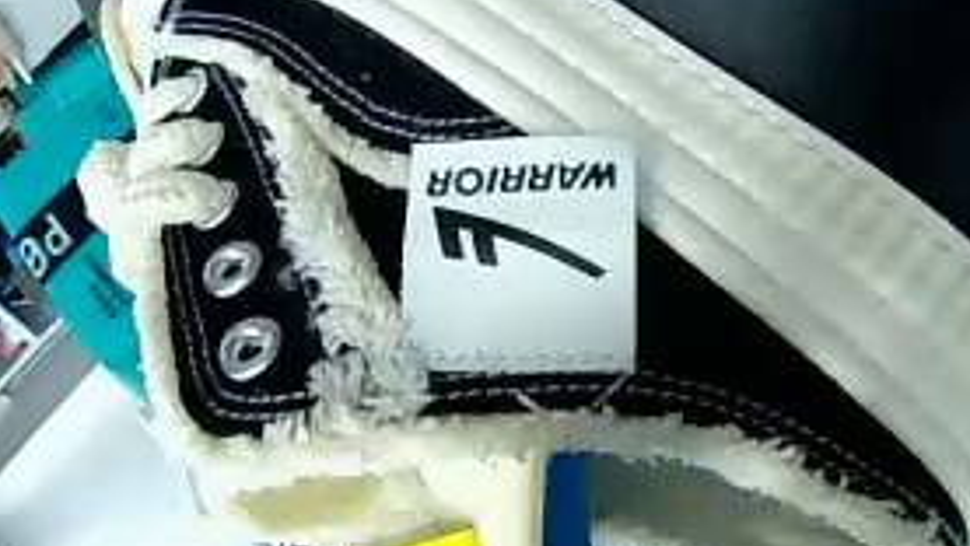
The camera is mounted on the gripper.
Does a tool sliding straight from the sole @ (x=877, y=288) to the shoebox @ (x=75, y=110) move toward the image's left edge?
Answer:
yes
Suppose the robot spins its wrist half a turn around the camera's viewing axis. Would the shoebox then appear right or left of the sole?
Answer:
right
If someone denied that the sole is nearer the camera than the shoebox, would they be wrong or right?
Answer:
wrong
